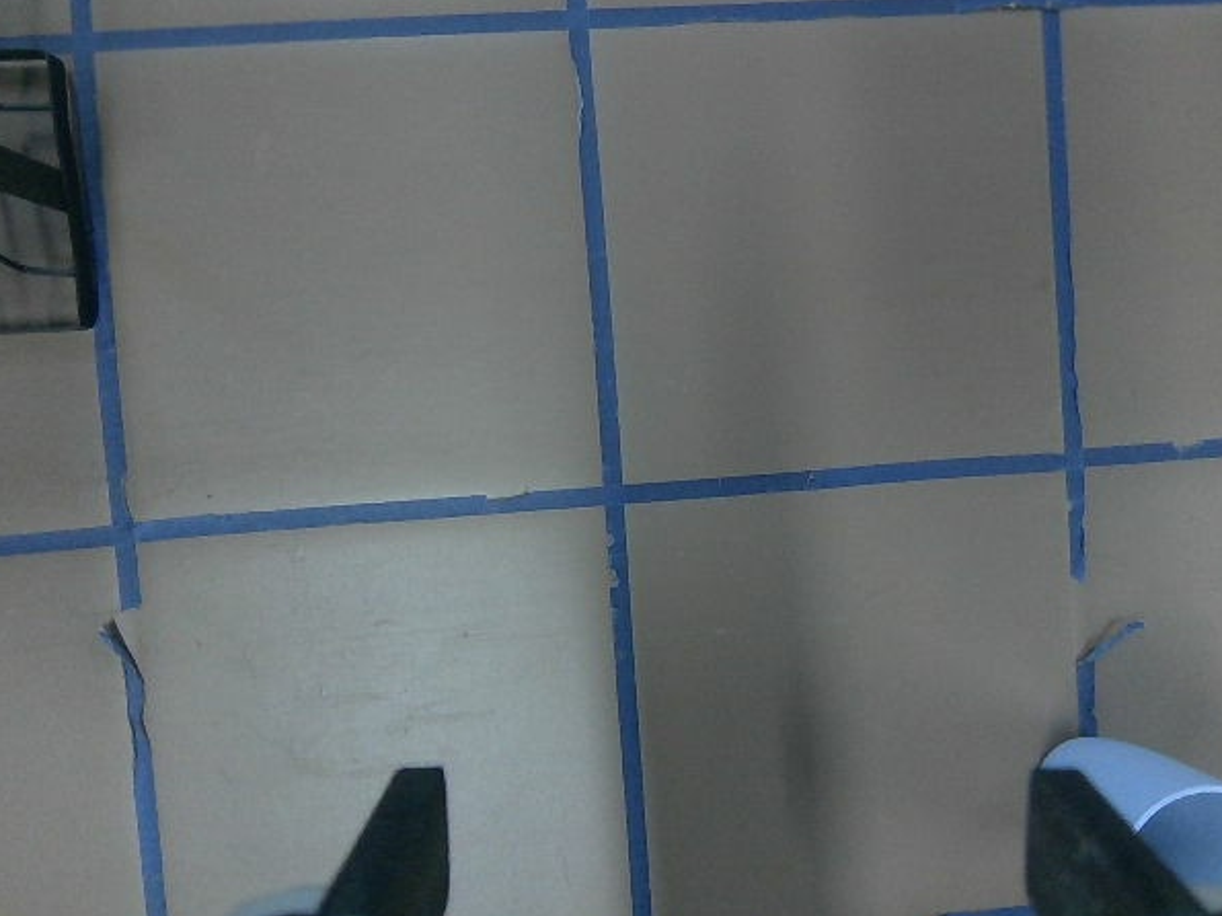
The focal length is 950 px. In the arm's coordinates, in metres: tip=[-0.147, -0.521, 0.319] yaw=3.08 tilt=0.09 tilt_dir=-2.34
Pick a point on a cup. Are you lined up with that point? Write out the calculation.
Cup: pixel (1206, 826)
Going straight down, the gripper lands at: (643, 539)
Gap right in the picture ≈ 0.261 m
Gap up in the picture ≈ -0.131 m
Picture right, in the arm's axes = (cos(yaw), sin(yaw)) = (cos(3.08), sin(3.08)) = (-0.998, 0.062)
Picture up, in the arm's axes = (-sin(yaw), cos(yaw)) = (-0.062, -0.998)
Move = gap right * picture right + gap up * picture up = 0.261 * (-0.998, 0.062) + (-0.131) * (-0.062, -0.998) = (-0.252, 0.147) m
New position = tip + move = (-0.147, -0.521) + (-0.252, 0.147) = (-0.399, -0.374) m
Length of the move = sqrt((-0.252)^2 + 0.147^2) = 0.292 m
Lined up (within 0.02 m)? 0.292 >= 0.02, so no
